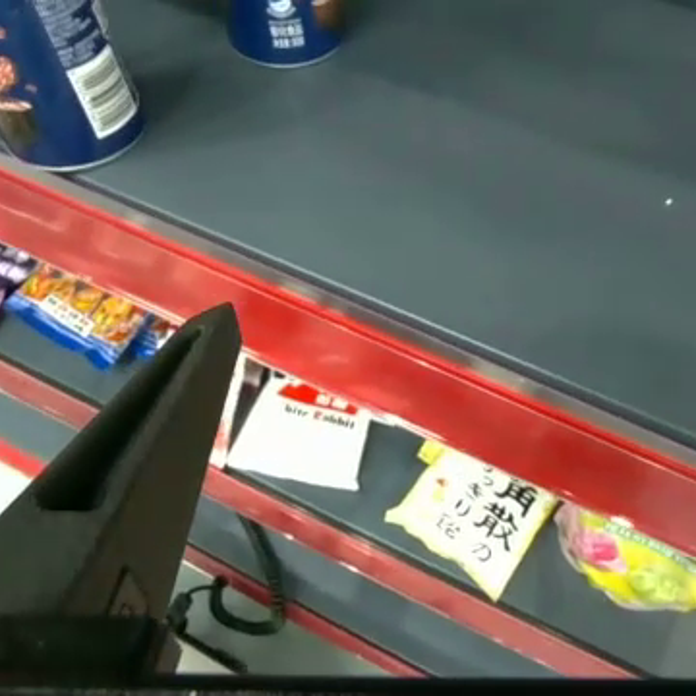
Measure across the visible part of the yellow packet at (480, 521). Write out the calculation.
True size ≈ 12.1 cm
Opposite edges: (418, 482), (526, 549)
Size in pixels = √((526 − 418)² + (549 − 482)²) = 127 px
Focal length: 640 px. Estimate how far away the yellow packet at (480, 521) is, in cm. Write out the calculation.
Distance = focal length × true size ÷ size in pixels = 640 × 12.1 ÷ 127 = 61.0 cm
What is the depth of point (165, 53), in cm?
35.0
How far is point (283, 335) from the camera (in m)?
0.28
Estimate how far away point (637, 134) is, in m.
0.33
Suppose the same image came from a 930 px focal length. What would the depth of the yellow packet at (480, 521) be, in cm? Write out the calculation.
Distance = focal length × true size ÷ size in pixels = 930 × 12.1 ÷ 127 = 88.6 cm
